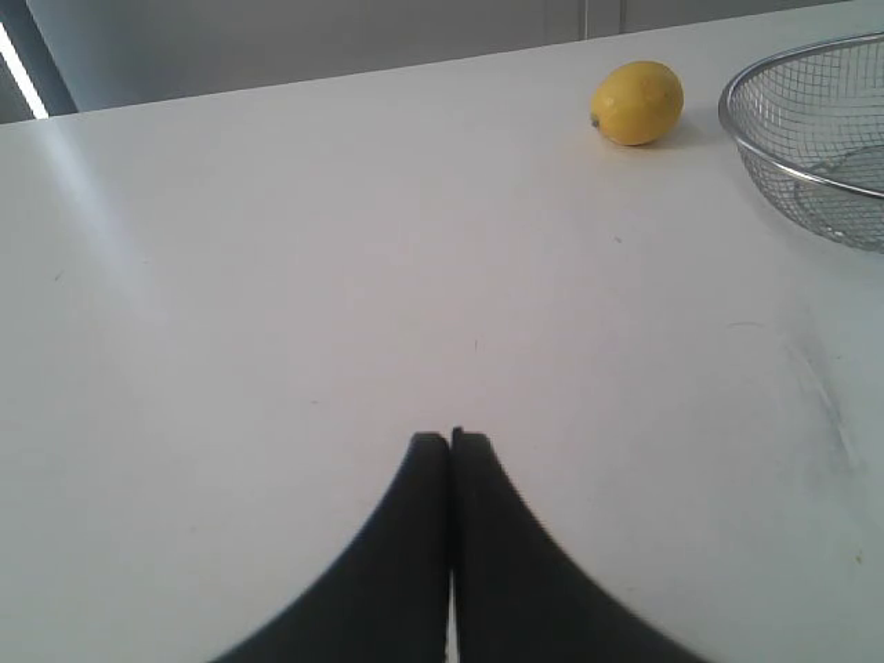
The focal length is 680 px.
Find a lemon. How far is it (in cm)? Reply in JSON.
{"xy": [638, 104], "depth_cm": 46.3}
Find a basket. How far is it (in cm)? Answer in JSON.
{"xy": [815, 181], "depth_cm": 32.5}
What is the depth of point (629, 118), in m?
0.47
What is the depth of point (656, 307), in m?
0.36
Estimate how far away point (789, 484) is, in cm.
27.4
